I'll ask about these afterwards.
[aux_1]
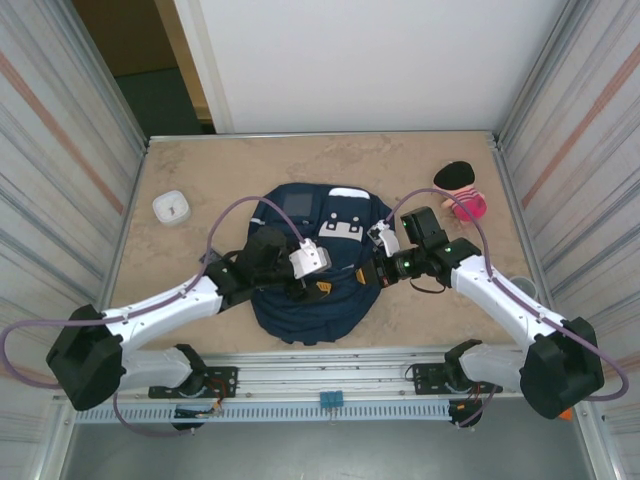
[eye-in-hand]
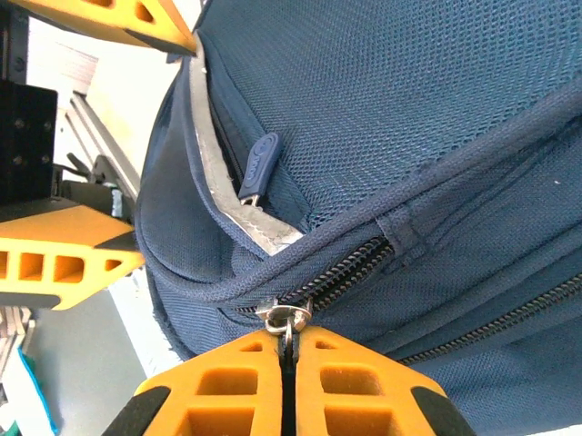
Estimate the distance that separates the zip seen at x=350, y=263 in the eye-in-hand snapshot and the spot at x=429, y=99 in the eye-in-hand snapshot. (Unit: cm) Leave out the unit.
4.9
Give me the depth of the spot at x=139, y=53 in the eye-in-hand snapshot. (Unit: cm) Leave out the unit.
48.9
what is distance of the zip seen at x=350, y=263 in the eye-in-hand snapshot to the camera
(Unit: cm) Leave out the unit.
8.7
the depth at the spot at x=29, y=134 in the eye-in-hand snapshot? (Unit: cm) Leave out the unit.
15.5
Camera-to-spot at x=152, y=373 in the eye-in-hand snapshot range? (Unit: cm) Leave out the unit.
38.8
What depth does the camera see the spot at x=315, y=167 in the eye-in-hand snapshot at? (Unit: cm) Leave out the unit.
10.7
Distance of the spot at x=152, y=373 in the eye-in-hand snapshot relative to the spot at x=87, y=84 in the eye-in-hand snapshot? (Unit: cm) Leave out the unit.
54.1
